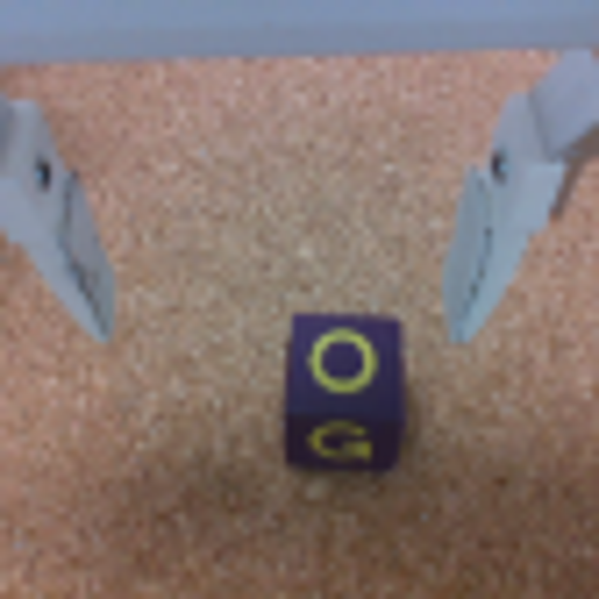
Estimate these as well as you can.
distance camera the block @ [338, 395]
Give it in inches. The block @ [338, 395] sits about 8.5 inches away.
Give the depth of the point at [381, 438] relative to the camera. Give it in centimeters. About 21.8 centimeters from the camera.
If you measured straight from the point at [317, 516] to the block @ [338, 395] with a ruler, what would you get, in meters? About 0.041 meters apart.
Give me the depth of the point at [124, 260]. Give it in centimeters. 29.4 centimeters or so.
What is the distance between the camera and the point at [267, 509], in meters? 0.230 meters.
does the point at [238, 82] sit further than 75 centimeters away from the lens nope
